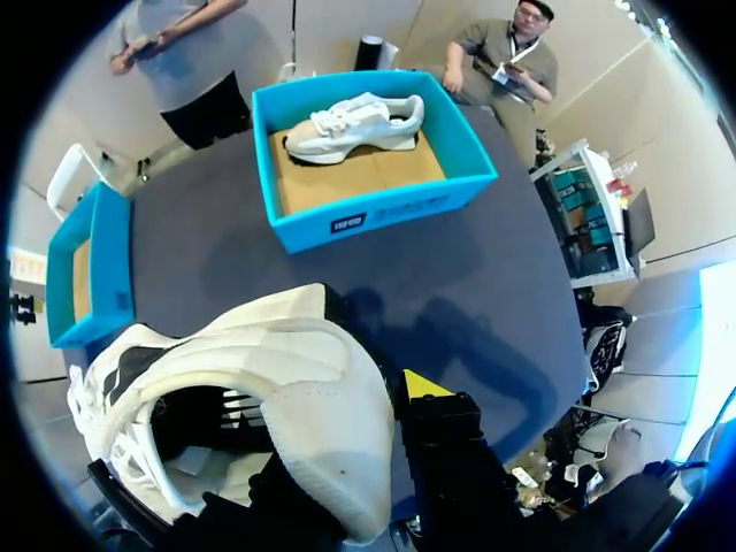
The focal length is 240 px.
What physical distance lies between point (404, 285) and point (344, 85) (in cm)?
42.7

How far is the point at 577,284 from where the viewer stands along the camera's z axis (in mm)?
1154

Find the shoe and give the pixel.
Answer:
[289,381]

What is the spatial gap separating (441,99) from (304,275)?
17.85 inches

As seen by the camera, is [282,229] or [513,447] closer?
[282,229]

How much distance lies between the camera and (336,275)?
0.421m

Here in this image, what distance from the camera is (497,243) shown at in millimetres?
508

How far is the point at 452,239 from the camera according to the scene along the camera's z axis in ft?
1.580

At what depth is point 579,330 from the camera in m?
0.549

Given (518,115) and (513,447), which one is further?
(518,115)

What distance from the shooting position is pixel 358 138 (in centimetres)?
39.7

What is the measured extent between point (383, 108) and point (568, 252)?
4.737ft

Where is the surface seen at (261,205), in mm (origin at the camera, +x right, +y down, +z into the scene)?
(-235, -149, 407)

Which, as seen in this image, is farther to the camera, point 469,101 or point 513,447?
point 469,101

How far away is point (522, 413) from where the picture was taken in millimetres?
468

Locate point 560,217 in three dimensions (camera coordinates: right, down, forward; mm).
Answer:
(1127, -415, 1210)

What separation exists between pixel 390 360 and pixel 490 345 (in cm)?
22.1

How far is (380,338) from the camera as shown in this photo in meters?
0.422
